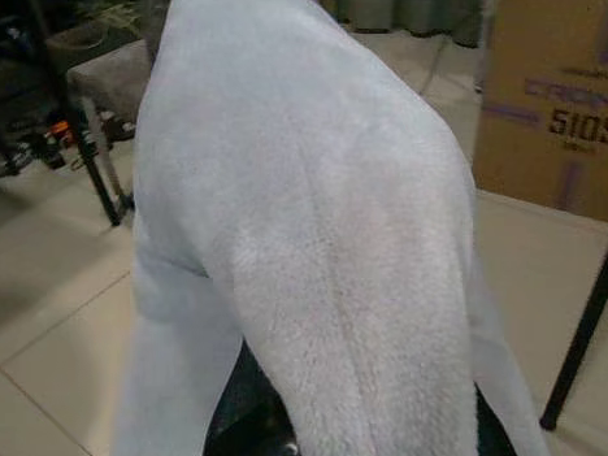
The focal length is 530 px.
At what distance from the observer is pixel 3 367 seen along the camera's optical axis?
3.525ft

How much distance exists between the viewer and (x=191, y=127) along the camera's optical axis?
9.0 cm

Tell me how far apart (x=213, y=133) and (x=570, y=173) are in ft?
4.233

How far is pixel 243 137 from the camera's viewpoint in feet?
0.264

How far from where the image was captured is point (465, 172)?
0.256 feet

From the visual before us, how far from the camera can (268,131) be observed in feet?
0.258

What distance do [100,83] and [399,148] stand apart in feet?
4.161

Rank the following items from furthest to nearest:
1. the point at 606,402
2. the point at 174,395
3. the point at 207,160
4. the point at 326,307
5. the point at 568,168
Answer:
the point at 568,168 > the point at 606,402 > the point at 174,395 > the point at 207,160 > the point at 326,307

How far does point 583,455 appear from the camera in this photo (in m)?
0.828

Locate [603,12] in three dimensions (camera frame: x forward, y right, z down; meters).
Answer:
(1.009, 0.557, -0.400)

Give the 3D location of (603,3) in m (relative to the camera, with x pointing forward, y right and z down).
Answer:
(1.001, 0.552, -0.413)

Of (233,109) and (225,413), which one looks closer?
(225,413)

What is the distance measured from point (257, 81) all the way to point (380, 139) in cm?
2.7

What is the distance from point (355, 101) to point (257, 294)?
3.5cm

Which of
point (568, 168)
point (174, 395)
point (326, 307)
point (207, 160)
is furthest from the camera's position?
point (568, 168)

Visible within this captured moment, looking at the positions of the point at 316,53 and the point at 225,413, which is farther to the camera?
the point at 316,53

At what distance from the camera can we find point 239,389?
66 mm

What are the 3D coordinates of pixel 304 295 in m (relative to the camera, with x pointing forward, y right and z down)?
(0.060, 0.000, 0.008)

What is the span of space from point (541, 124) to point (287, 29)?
1.233 meters

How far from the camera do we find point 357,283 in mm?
60

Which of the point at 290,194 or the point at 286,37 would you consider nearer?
the point at 290,194

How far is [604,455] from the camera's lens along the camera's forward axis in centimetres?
82.6

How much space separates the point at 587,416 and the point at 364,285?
38.85 inches
